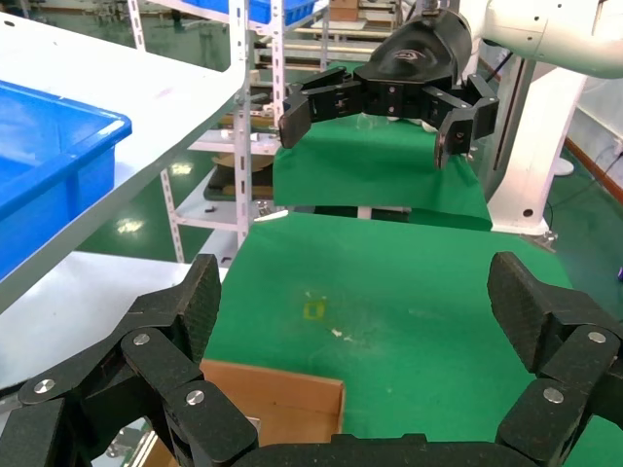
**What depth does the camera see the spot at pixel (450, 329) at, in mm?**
~641mm

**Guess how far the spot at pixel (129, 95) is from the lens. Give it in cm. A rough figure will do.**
~61cm

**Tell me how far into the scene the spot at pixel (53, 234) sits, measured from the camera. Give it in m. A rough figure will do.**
~0.33m

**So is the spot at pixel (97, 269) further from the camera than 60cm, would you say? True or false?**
True

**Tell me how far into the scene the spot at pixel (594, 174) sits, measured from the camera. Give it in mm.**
~3460mm

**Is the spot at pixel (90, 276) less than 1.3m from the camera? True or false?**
True

